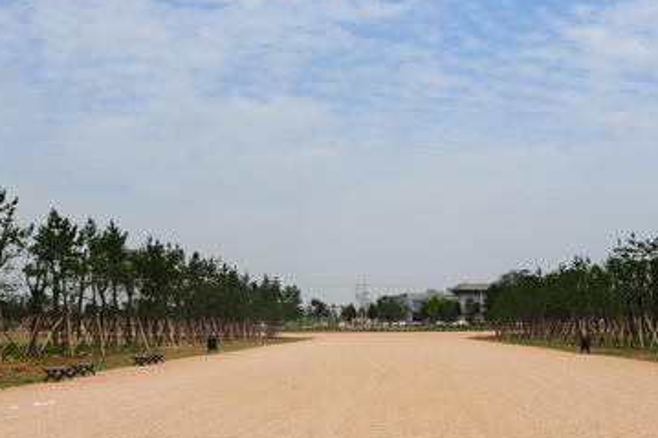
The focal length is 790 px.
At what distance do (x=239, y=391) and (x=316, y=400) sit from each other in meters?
2.89

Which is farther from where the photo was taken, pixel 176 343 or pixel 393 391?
pixel 176 343

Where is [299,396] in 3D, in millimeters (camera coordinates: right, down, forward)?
(-552, 3488, 16015)

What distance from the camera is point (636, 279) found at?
41.0 meters

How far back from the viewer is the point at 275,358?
34.2 meters

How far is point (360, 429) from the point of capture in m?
11.3

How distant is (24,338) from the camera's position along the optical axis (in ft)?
137

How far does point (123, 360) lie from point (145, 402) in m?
19.3

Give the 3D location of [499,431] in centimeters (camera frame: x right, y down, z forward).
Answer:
(233, 287, 1089)

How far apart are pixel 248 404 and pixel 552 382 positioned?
7.92 m

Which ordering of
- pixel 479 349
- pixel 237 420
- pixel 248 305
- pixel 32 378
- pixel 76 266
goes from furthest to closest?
pixel 248 305 > pixel 479 349 > pixel 76 266 > pixel 32 378 > pixel 237 420

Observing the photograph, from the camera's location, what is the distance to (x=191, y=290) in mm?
58091

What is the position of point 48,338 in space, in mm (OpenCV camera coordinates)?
(-11708, 4933, 34421)

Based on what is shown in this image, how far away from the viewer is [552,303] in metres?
54.2

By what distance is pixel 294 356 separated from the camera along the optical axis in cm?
3582

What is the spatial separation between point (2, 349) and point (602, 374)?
24.9 m

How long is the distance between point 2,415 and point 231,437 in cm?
547

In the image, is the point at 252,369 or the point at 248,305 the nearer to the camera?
the point at 252,369

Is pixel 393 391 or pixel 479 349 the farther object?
pixel 479 349

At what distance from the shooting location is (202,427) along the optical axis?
1178cm

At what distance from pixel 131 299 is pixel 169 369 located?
16.4m

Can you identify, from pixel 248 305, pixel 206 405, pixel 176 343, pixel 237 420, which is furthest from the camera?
pixel 248 305

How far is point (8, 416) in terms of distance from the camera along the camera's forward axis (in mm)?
13880
